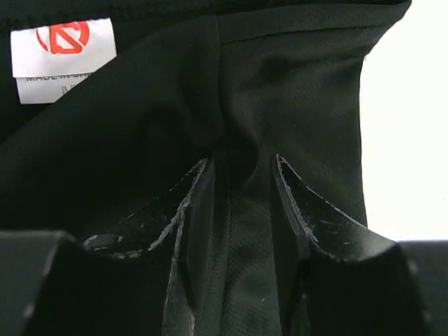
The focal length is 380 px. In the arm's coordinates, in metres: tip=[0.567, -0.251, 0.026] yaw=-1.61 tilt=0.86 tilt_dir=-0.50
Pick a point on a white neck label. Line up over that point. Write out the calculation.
White neck label: pixel (62, 59)
Spot straight below the gripper: (231, 160)
Error right in the image ≈ -0.060 m
Error up in the image ≈ 0.041 m
Image right, in the arm's axes = (cos(yaw), sin(yaw)) = (cos(-1.61), sin(-1.61)) = (-0.039, -0.999)
Image up, in the arm's axes = (-sin(yaw), cos(yaw)) = (0.999, -0.039)
Move = error right × image right + error up × image up = -0.060 × (-0.039, -0.999) + 0.041 × (0.999, -0.039) = (0.043, 0.058) m
Target = tip + move = (0.567, -0.251) + (0.043, 0.058) = (0.610, -0.193) m
Length of the move = √(0.043² + 0.058²) = 0.072 m
Lined up to begin with (within 0.02 m)? 0.072 ≥ 0.02, so no
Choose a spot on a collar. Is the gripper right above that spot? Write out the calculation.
Collar: pixel (316, 19)
Spot straight below the gripper: (231, 160)
Error right in the image ≈ 0.033 m
Error up in the image ≈ 0.056 m
Image right, in the arm's axes = (cos(yaw), sin(yaw)) = (cos(-1.61), sin(-1.61)) = (-0.039, -0.999)
Image up, in the arm's axes = (-sin(yaw), cos(yaw)) = (0.999, -0.039)
Move = error right × image right + error up × image up = 0.033 × (-0.039, -0.999) + 0.056 × (0.999, -0.039) = (0.055, -0.035) m
Target = tip + move = (0.567, -0.251) + (0.055, -0.035) = (0.622, -0.286) m
Length of the move = √(0.055² + (-0.035)²) = 0.065 m
Lined up (within 0.02 m)? 0.065 ≥ 0.02, so no
